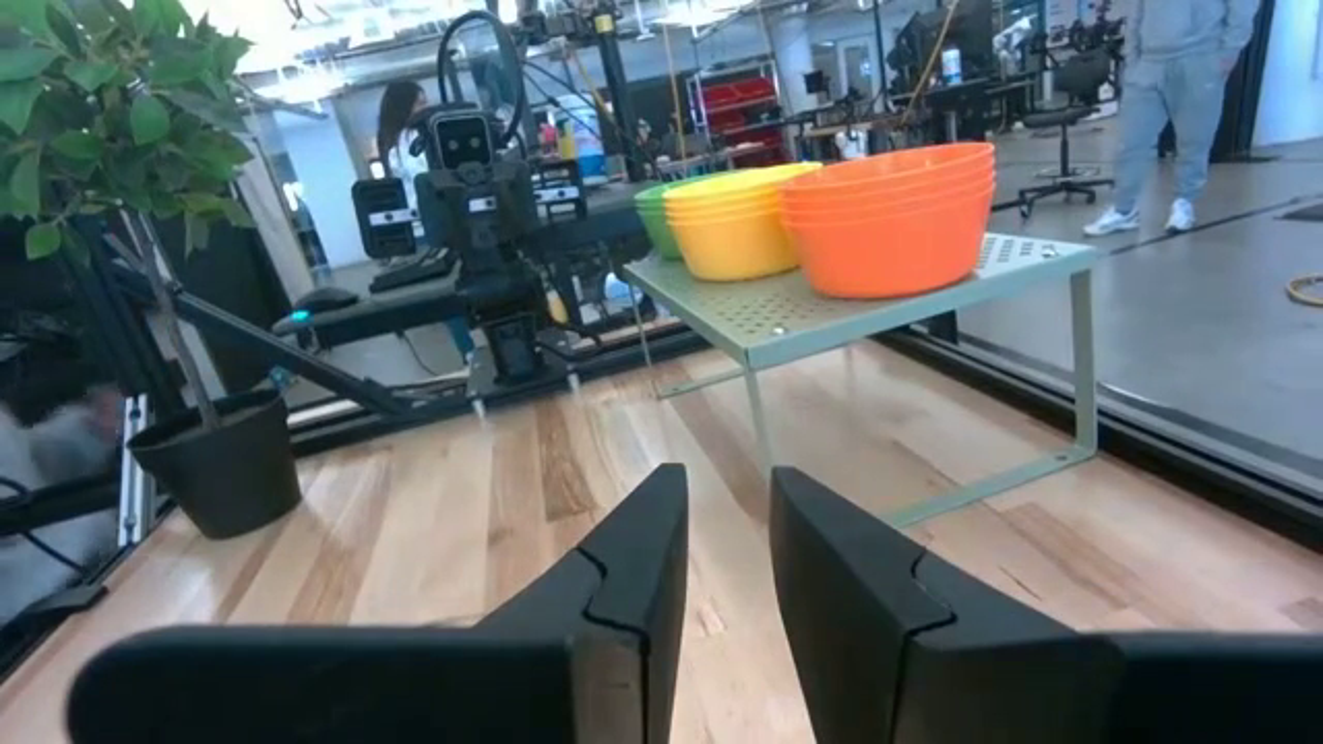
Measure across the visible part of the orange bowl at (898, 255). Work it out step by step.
Physical span: about 9.6 cm
Edge pixels: (800, 263), (982, 236)
Apparent span = sqrt((982 - 800)^2 + (263 - 236)^2) = 184 px
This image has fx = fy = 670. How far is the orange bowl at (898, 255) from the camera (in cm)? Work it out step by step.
Distance from the camera = focal length * physical span / apparent span = 670 * 9.6 / 184 = 35.0 cm
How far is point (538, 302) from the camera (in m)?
0.740
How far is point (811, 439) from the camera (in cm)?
51.3
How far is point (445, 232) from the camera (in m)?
0.564
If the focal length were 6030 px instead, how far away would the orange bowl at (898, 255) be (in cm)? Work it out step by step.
Distance from the camera = focal length * physical span / apparent span = 6030 * 9.6 / 184 = 314.6 cm
